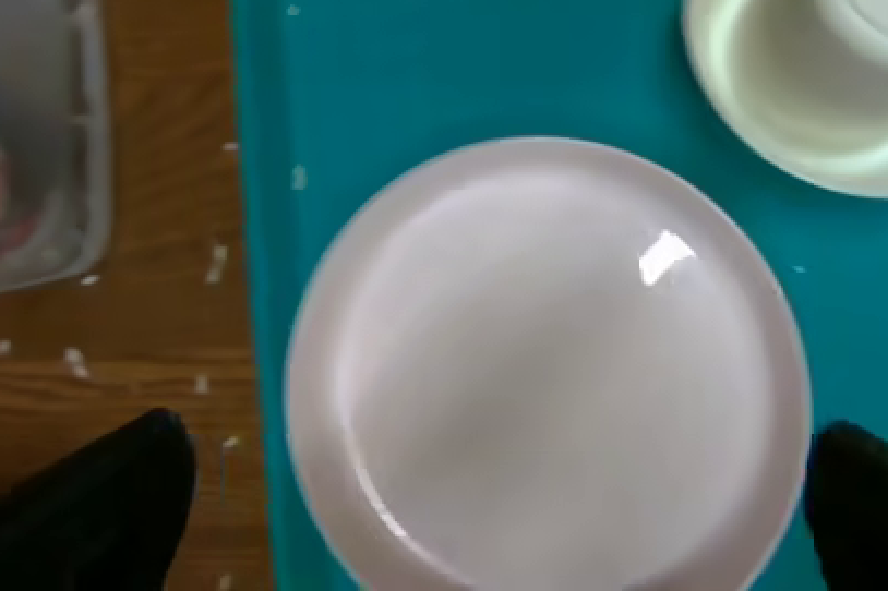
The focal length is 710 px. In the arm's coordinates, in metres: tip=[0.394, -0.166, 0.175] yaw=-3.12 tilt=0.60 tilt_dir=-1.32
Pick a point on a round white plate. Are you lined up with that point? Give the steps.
Round white plate: pixel (550, 382)
Going straight down, the gripper lands at: (570, 351)
Gap right in the image ≈ -0.007 m
Gap up in the image ≈ -0.011 m
Image right, in the arm's axes = (cos(yaw), sin(yaw)) = (cos(-3.12), sin(-3.12)) = (-1.000, -0.022)
Image up, in the arm's axes = (-sin(yaw), cos(yaw)) = (0.022, -1.000)
Move = gap right × image right + gap up × image up = -0.007 × (-1.000, -0.022) + (-0.011) × (0.022, -1.000) = (0.007, 0.011) m
Target = tip + move = (0.394, -0.166) + (0.007, 0.011) = (0.401, -0.155) m
Distance to move = √(0.007² + 0.011²) = 0.013 m
Lined up (within 0.02 m)? 0.013 < 0.02, so yes
